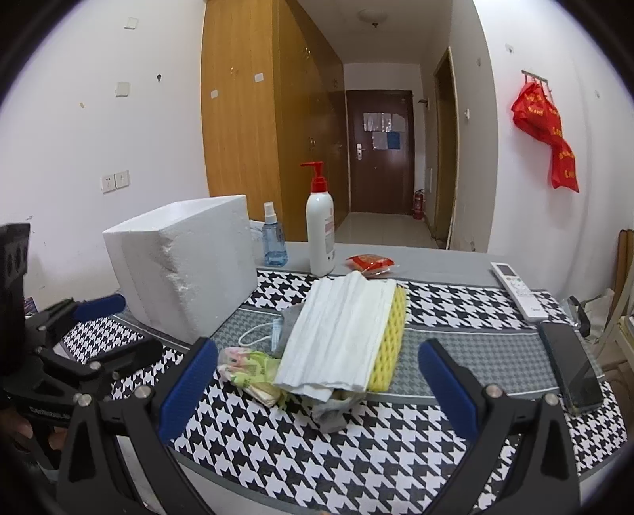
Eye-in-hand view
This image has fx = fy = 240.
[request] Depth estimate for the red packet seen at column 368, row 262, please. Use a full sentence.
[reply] From the lens, the red packet seen at column 368, row 262 is about 426 mm away.
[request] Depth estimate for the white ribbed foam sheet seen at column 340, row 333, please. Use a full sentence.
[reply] From the lens, the white ribbed foam sheet seen at column 340, row 333 is about 195 mm away.
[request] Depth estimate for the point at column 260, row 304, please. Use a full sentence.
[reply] From the lens, the point at column 260, row 304 is about 369 mm away.
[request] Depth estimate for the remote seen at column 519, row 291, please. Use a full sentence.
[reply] From the lens, the remote seen at column 519, row 291 is about 304 mm away.
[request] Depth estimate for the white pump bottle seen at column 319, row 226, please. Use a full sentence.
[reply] From the lens, the white pump bottle seen at column 319, row 226 is about 396 mm away.
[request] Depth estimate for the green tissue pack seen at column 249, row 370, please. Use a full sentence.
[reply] From the lens, the green tissue pack seen at column 249, row 370 is about 219 mm away.
